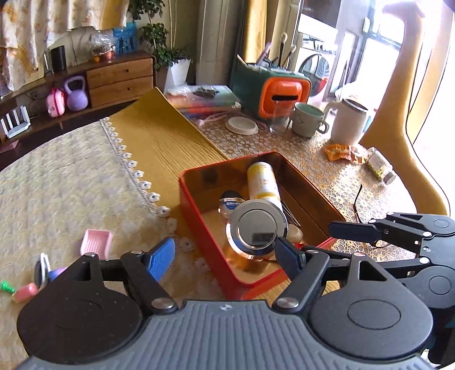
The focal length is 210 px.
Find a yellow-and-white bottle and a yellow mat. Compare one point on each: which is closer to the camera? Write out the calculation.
Yellow-and-white bottle: pixel (263, 182), depth ≈ 31.1 cm
Yellow mat: pixel (159, 142), depth ≈ 44.6 cm
Compare the depths: 31.1 < 44.6
Closer to the camera: yellow-and-white bottle
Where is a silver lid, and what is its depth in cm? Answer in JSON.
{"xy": [257, 225], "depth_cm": 25.4}
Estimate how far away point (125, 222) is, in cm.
29.4
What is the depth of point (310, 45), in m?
1.448
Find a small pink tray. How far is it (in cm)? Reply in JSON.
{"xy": [97, 242], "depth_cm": 25.5}
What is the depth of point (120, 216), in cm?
29.9
